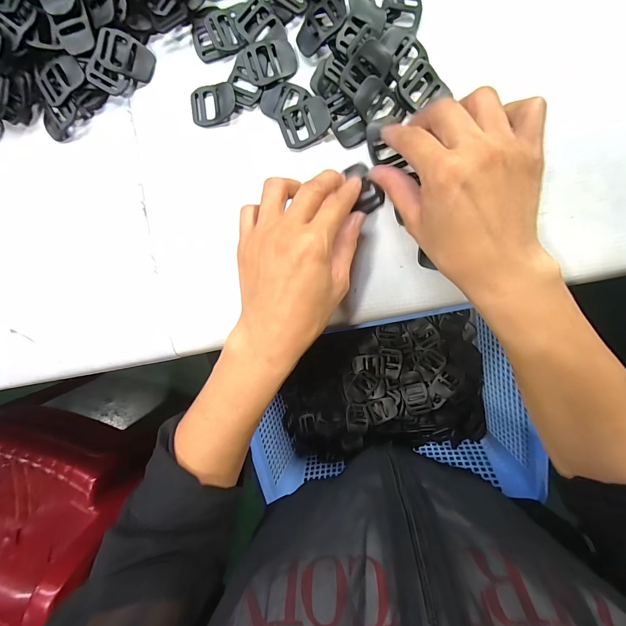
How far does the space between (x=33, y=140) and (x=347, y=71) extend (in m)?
0.272

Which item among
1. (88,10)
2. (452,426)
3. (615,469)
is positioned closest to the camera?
(615,469)

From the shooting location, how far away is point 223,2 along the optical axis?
0.249 meters

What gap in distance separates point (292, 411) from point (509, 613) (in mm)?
298

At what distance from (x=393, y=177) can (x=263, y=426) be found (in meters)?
0.300

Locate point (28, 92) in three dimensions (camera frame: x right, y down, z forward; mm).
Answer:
(-235, -182, 261)

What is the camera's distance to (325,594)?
0.582 feet

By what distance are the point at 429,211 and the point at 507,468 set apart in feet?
1.084

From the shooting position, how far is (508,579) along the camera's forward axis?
167mm

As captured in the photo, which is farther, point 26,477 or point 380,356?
point 26,477

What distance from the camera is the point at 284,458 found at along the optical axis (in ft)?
1.367

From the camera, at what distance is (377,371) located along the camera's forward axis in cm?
38.4

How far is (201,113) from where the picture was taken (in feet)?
0.837

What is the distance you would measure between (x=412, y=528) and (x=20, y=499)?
86.4cm

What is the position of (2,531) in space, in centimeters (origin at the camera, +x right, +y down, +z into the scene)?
(-68.3, 48.0, 69.5)

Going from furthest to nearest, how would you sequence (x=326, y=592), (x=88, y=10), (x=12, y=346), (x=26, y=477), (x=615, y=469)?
(x=26, y=477) > (x=12, y=346) > (x=88, y=10) > (x=615, y=469) > (x=326, y=592)

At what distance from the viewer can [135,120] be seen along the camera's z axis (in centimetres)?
26.4

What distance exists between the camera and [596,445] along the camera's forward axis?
0.662 ft

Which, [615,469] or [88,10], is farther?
[88,10]

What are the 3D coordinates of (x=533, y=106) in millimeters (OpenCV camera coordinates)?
(123, -115, 176)

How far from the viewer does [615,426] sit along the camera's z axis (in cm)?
19.4

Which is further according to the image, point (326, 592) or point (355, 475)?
point (355, 475)

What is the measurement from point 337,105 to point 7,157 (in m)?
0.296
